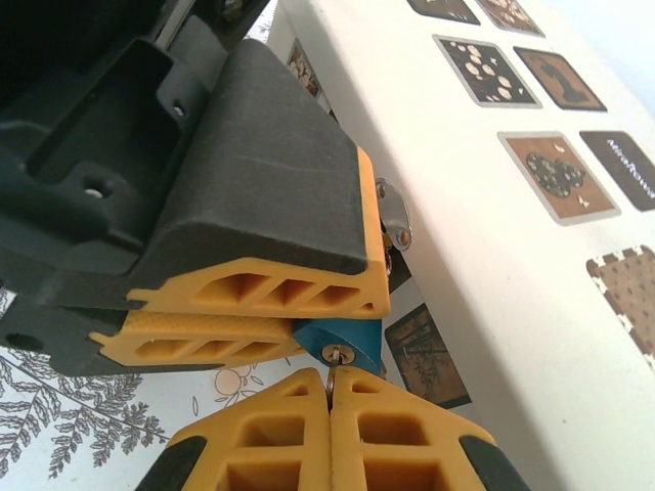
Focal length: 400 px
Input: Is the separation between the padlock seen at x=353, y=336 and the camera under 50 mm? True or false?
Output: false
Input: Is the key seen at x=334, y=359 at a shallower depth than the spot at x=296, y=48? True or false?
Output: true
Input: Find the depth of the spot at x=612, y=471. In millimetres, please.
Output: approximately 90 mm
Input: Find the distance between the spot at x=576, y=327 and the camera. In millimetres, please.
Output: approximately 103 mm
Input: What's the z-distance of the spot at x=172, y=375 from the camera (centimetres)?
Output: approximately 15.0 cm
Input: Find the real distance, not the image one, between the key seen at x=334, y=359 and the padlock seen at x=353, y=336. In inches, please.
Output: approximately 0.3 in
